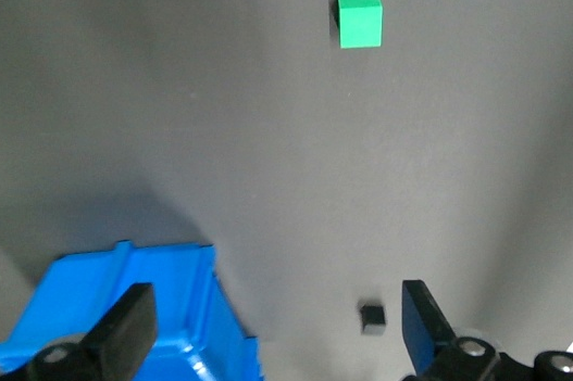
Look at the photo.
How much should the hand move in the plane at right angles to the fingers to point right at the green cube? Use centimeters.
5.5 to the right, 16.3 up
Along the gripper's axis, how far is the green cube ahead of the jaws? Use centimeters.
20.0
